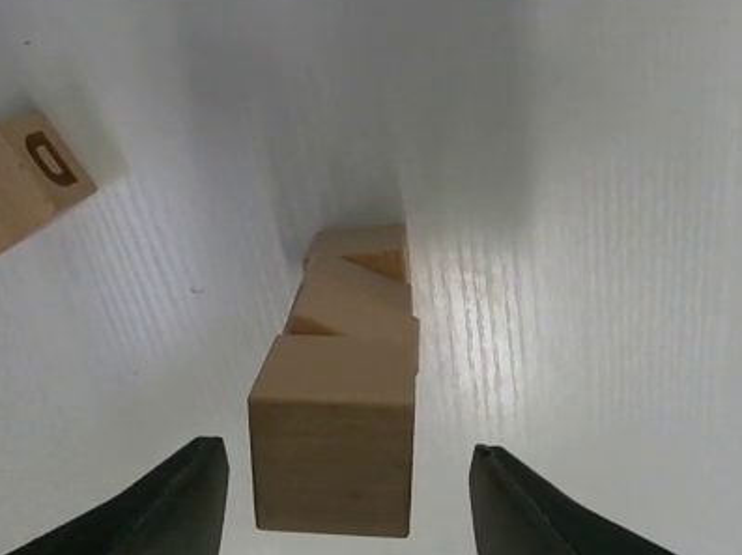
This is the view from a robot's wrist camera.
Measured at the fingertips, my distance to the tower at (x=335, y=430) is 1.8 cm.
